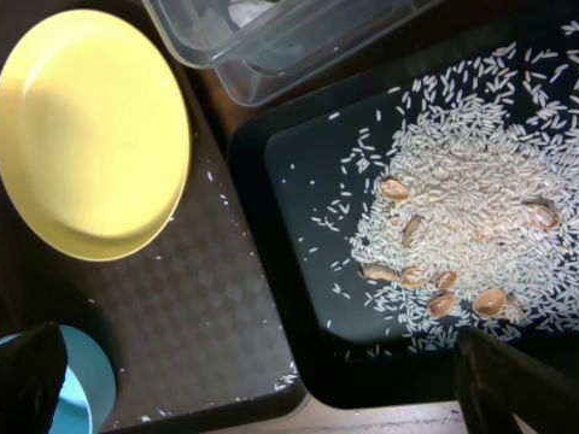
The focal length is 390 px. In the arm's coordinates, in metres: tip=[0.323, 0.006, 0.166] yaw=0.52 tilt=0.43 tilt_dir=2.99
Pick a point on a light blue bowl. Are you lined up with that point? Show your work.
Light blue bowl: pixel (86, 396)
Going straight down, the gripper lands at: (344, 227)
Gap right in the picture: about -0.185 m
Gap up in the picture: about -0.140 m
Picture right, in the arm's axes = (cos(yaw), sin(yaw)) = (cos(0.52), sin(0.52)) = (0.868, 0.497)
Picture up, in the arm's axes = (-sin(yaw), cos(yaw)) = (-0.497, 0.868)
Move = gap right * picture right + gap up * picture up = -0.185 * (0.868, 0.497) + (-0.140) * (-0.497, 0.868) = (-0.091, -0.213) m
Goal = tip + move = (0.323, 0.006) + (-0.091, -0.213) = (0.232, -0.207) m
Distance to move = sqrt((-0.091)^2 + (-0.213)^2) = 0.232 m
Lined up (within 0.02 m)? 0.232 >= 0.02, so no
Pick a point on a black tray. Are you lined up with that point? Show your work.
Black tray: pixel (355, 381)
Going straight down, the gripper lands at: (344, 227)
Gap right in the picture: about 0.013 m
Gap up in the picture: about -0.103 m
Picture right, in the arm's axes = (cos(yaw), sin(yaw)) = (cos(0.52), sin(0.52)) = (0.868, 0.497)
Picture up, in the arm's axes = (-sin(yaw), cos(yaw)) = (-0.497, 0.868)
Move = gap right * picture right + gap up * picture up = 0.013 * (0.868, 0.497) + (-0.103) * (-0.497, 0.868) = (0.062, -0.083) m
Goal = tip + move = (0.323, 0.006) + (0.062, -0.083) = (0.385, -0.077) m
Distance to move = sqrt(0.062^2 + (-0.083)^2) = 0.104 m
Lined up (within 0.02 m)? 0.104 >= 0.02, so no
